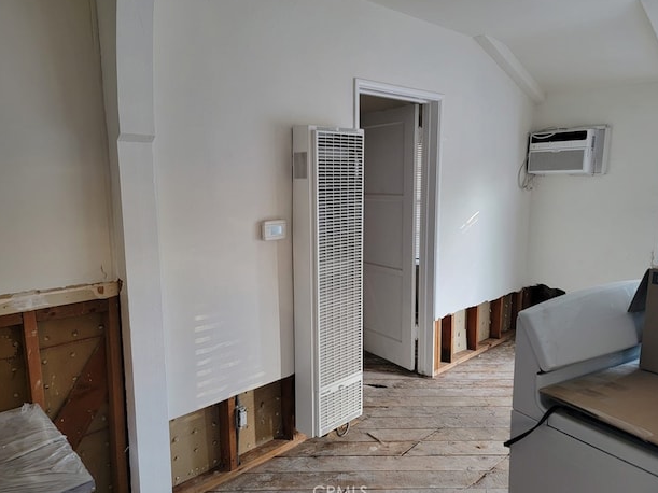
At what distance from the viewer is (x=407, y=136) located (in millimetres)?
3237

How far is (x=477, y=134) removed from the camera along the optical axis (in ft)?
11.2

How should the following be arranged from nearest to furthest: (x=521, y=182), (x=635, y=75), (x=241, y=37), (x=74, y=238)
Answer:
(x=74, y=238)
(x=241, y=37)
(x=635, y=75)
(x=521, y=182)

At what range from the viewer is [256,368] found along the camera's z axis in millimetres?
2288

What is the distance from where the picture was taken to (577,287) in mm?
3872

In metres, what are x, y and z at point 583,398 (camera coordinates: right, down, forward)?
(0.73, 0.44, 1.24)

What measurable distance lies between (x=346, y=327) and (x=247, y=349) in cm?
58

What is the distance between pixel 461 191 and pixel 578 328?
2.11 m

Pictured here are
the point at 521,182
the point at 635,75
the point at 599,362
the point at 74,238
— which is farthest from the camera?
the point at 521,182

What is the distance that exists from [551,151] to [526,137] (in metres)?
0.28

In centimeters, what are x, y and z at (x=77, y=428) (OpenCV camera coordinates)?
(-107, 77, 182)

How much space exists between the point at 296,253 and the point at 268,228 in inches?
8.6

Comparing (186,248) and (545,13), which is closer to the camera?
(186,248)

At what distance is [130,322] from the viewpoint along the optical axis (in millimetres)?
1772

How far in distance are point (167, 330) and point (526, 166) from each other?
3376 mm

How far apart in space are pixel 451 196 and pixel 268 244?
1.65 metres

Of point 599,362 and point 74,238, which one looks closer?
point 599,362

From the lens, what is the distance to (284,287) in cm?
236

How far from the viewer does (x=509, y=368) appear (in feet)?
11.6

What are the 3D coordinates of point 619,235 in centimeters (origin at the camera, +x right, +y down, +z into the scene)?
(237, -9, 354)

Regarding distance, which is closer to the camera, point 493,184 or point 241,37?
point 241,37

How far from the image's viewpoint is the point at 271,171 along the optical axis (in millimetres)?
2234

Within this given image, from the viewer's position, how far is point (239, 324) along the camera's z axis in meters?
2.19
